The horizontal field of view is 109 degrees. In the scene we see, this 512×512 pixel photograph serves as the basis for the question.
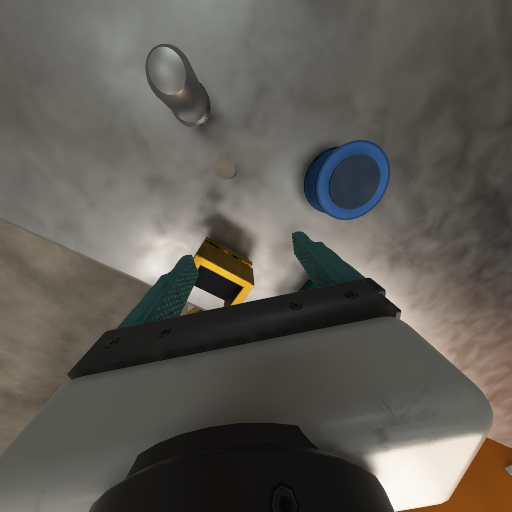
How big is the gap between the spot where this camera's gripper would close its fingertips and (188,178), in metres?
0.196

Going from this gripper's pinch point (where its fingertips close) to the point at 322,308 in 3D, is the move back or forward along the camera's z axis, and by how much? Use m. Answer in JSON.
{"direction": "back", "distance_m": 0.121}

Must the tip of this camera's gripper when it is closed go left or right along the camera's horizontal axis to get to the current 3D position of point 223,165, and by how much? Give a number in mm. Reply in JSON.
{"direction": "left", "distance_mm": 28}

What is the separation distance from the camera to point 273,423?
0.115 ft

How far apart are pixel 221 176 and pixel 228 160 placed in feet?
0.067

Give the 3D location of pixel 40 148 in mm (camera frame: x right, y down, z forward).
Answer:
(-320, -160, 271)

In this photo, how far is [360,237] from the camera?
0.359 metres

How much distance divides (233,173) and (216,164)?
0.89 inches

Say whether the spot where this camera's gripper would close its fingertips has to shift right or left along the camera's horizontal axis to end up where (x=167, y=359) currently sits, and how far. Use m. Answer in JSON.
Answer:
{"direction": "left", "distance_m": 0.016}

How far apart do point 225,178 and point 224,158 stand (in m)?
0.022

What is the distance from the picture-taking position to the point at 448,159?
0.312 meters

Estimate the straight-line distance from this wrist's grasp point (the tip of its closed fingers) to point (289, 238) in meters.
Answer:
0.186

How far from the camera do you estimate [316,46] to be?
24.4 cm

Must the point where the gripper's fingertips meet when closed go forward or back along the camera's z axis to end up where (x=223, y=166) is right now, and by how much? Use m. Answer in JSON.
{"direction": "forward", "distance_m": 0.038}

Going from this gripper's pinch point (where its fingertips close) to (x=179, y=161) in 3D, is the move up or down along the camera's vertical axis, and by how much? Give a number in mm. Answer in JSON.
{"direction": "up", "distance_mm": 148}

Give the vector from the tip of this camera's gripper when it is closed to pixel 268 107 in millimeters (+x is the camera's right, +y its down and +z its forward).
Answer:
(31, -217, 82)

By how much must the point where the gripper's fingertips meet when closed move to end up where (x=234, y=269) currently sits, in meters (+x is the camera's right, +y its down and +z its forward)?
(-0.021, 0.023, 0.098)

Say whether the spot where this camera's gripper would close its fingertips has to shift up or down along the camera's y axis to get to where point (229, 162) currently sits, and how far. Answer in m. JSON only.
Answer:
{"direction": "up", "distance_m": 0.112}

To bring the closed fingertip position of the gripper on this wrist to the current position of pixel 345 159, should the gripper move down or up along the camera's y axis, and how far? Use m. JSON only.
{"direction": "up", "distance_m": 0.127}

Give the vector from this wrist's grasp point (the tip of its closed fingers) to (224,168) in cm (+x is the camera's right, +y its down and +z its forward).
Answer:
(-2.7, -10.6, 3.9)
